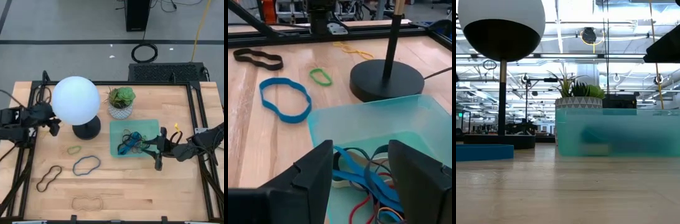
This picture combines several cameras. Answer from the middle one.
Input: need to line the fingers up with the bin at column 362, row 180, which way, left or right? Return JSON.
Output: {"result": "right"}
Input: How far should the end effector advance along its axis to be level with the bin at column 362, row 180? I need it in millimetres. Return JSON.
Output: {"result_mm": 100}
